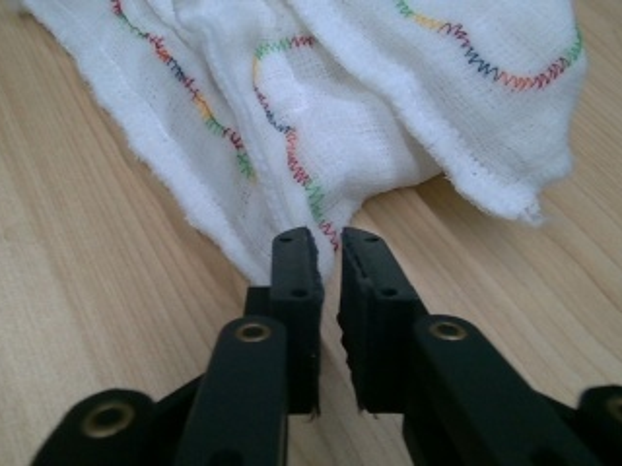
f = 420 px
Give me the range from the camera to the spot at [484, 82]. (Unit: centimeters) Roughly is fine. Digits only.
10
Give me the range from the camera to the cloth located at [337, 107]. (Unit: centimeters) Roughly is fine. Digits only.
12
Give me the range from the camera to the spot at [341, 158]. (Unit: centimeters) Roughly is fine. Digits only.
11
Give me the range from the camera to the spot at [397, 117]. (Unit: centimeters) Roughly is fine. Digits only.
11
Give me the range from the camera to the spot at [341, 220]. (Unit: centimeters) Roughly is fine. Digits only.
12
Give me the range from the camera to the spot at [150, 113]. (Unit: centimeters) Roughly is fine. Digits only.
13
